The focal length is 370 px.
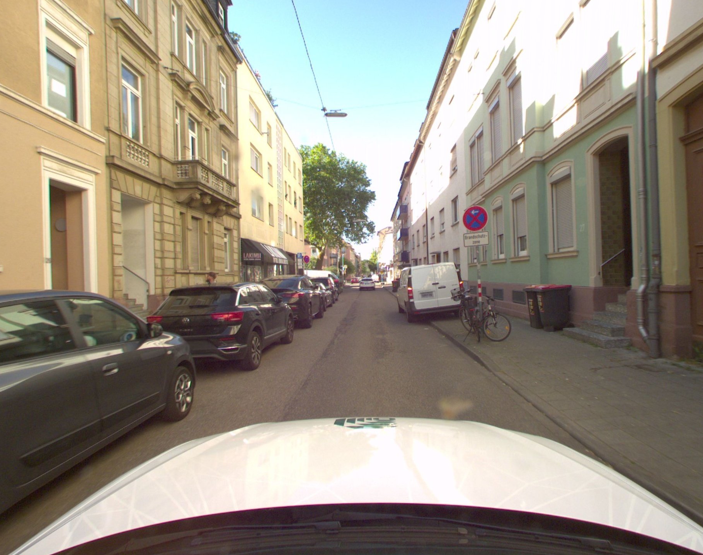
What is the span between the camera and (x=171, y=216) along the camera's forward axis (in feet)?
42.1

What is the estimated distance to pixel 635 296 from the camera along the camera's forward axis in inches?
250

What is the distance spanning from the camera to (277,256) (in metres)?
23.0

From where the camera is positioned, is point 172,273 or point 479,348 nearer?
point 479,348

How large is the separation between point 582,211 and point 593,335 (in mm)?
2883

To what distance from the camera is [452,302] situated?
11944mm

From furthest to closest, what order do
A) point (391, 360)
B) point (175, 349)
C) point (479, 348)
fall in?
point (479, 348) → point (391, 360) → point (175, 349)

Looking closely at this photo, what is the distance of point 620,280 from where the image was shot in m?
7.83

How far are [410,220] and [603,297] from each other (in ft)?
113

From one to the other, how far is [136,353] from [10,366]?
1.16 meters

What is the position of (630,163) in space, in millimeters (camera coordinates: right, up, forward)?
(5034, 2042, 6642)

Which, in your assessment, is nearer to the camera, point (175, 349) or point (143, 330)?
point (143, 330)

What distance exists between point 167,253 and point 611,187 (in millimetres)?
12511

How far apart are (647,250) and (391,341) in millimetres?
5176

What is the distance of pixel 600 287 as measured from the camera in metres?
7.83

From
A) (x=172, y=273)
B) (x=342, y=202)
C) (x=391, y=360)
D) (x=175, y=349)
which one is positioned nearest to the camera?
(x=175, y=349)

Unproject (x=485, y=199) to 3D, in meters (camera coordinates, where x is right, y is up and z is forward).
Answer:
(5.24, 3.00, 14.54)

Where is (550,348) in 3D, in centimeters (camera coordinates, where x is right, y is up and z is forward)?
(369, -130, 688)

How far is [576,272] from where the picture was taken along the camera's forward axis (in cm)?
859

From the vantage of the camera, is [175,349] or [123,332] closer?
[123,332]

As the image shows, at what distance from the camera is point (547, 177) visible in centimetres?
982

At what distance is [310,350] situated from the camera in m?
7.90

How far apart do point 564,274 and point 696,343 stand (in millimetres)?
3698
